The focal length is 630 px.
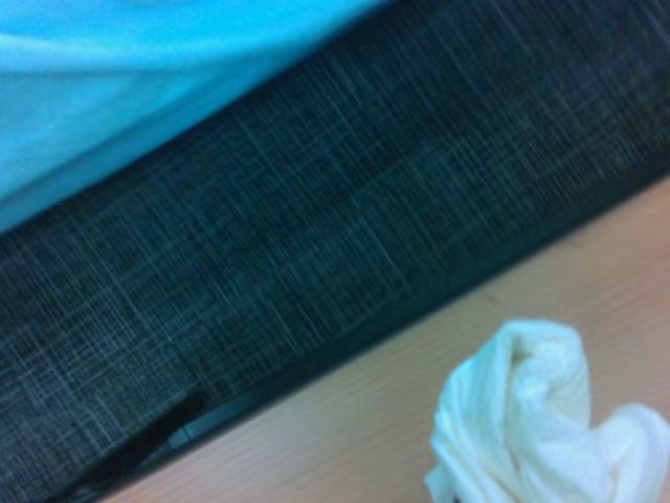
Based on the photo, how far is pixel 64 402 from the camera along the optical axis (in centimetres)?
71.6

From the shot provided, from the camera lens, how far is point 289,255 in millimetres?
717

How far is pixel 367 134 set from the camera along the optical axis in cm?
71.4

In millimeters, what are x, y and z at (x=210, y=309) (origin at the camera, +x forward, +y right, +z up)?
(720, -151, -62)

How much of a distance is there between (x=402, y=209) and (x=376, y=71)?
15.9 cm

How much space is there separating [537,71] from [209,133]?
37.8 cm

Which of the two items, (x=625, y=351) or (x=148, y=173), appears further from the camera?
(x=148, y=173)

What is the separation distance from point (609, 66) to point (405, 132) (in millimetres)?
242

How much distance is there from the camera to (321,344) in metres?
0.713

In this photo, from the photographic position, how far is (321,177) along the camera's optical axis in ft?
2.350

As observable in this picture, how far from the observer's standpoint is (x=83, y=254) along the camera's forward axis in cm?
72.3

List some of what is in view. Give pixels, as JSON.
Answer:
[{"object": "tissue", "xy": [534, 420]}]

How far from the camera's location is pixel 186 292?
2.365 ft

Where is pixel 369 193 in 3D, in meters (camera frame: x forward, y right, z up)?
(0.715, 0.030, 0.071)

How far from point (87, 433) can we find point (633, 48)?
0.755 meters

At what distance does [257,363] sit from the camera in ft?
2.346

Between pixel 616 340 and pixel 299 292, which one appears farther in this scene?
pixel 299 292
